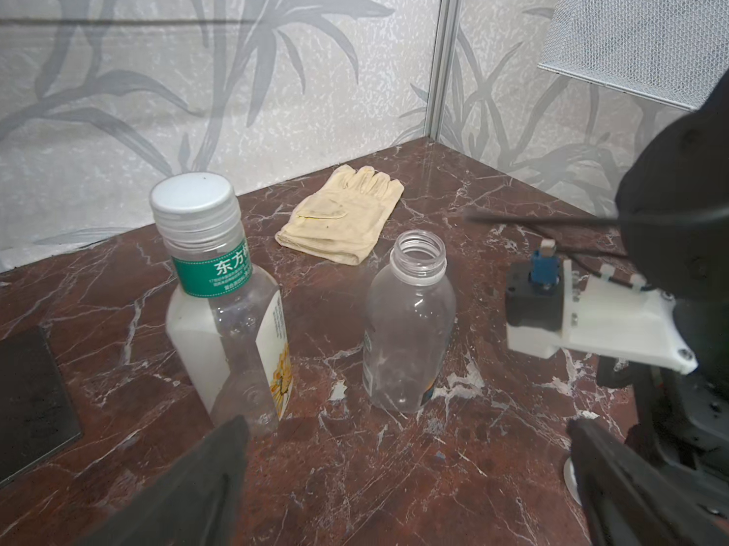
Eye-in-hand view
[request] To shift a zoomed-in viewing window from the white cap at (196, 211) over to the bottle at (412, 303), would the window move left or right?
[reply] right
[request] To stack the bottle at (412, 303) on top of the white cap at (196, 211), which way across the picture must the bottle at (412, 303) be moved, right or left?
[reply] left
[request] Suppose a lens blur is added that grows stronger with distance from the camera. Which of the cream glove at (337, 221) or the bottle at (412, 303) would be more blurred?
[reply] the cream glove
